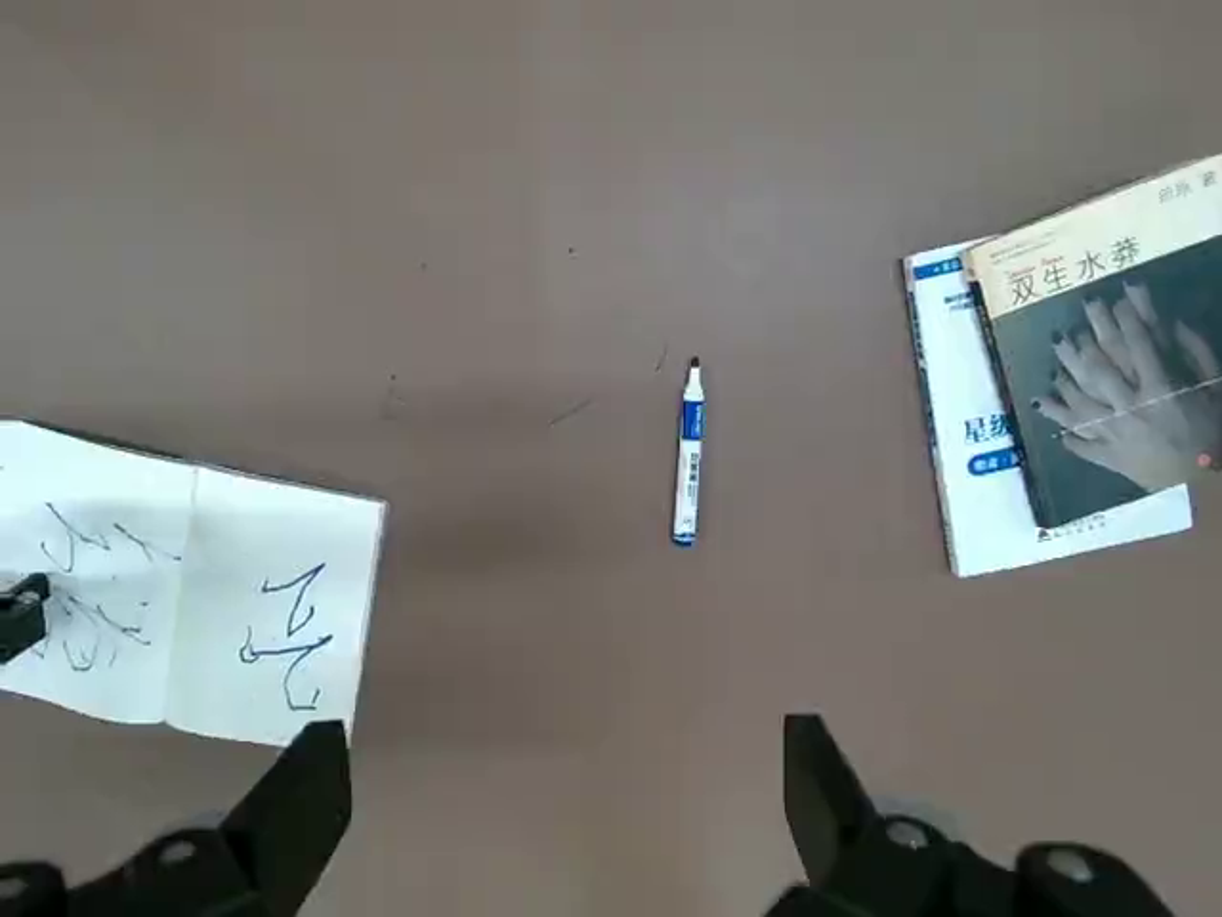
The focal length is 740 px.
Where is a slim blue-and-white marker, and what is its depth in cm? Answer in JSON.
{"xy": [694, 396], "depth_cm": 52.3}
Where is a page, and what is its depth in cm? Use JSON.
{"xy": [281, 554], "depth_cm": 55.3}
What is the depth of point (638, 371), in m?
0.530
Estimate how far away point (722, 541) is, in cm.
55.3
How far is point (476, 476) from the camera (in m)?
0.545
